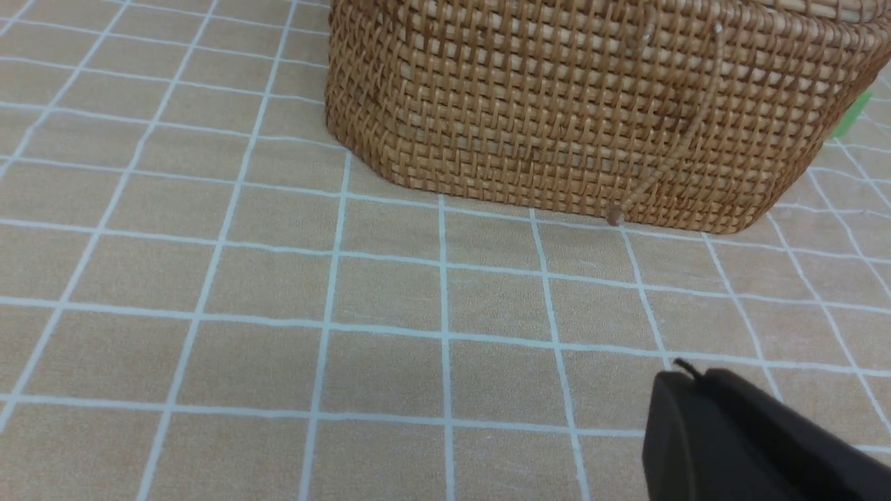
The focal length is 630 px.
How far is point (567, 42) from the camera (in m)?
0.260
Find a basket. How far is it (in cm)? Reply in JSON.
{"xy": [557, 105], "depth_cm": 27.9}
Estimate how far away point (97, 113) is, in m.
0.331
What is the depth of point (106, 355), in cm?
23.3
